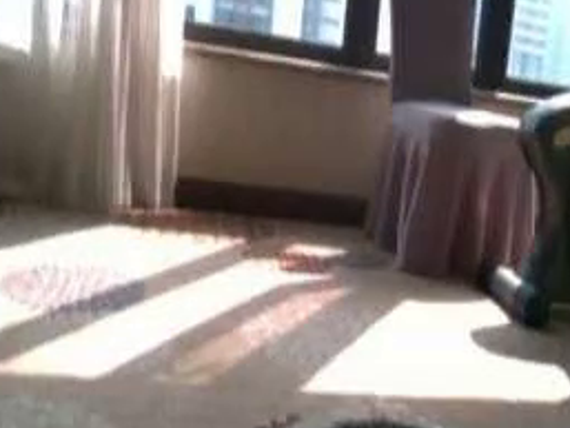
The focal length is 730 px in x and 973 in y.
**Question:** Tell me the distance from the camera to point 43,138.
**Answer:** 2.64 m

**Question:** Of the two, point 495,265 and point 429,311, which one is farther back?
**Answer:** point 495,265

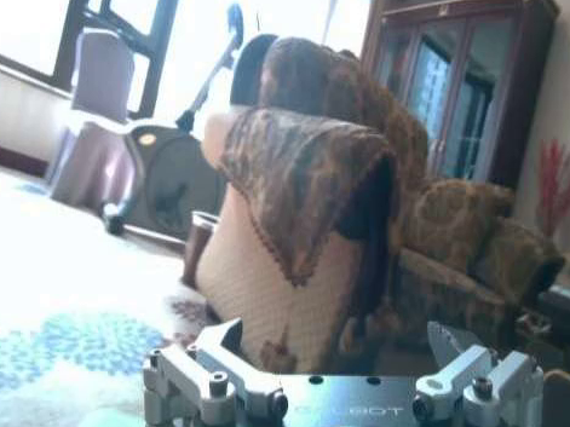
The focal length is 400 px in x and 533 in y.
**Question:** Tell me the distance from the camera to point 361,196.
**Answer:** 0.98 m

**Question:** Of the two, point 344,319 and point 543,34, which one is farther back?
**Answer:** point 543,34

